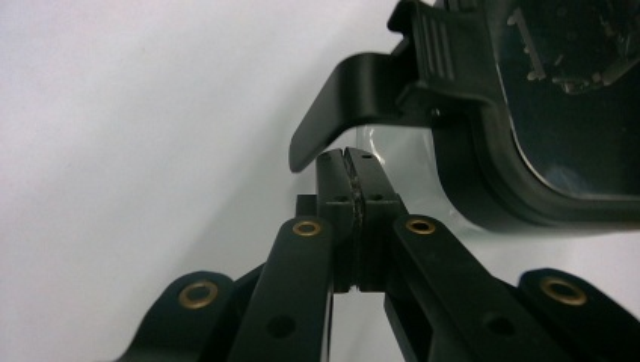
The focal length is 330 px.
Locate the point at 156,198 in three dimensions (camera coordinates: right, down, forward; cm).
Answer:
(-6.7, 0.7, 13.3)

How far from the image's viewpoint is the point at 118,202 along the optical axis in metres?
0.129

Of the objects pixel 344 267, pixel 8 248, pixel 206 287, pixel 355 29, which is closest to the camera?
pixel 206 287

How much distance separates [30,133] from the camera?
0.129m

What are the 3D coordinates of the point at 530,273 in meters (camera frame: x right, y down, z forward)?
(0.041, 0.018, 0.063)

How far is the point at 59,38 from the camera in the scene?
5.62 inches

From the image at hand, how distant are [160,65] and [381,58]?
11.4 centimetres

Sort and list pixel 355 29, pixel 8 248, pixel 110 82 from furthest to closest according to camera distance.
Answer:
pixel 355 29, pixel 110 82, pixel 8 248

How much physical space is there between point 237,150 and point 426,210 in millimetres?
93

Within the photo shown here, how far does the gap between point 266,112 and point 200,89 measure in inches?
1.25

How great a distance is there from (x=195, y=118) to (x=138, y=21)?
2.22 inches

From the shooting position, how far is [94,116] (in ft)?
0.448

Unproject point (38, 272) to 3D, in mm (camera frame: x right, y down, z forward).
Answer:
(-102, 33, 117)

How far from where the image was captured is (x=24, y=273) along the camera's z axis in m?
0.116

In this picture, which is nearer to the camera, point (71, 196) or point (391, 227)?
point (391, 227)

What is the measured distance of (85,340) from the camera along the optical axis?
4.51 inches

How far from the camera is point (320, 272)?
6.2cm

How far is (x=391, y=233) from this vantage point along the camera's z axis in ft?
0.254

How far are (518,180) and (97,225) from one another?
14.2 cm

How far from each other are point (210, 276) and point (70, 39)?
145mm

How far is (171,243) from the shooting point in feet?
0.424

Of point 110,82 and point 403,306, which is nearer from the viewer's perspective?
point 403,306

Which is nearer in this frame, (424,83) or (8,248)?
(424,83)
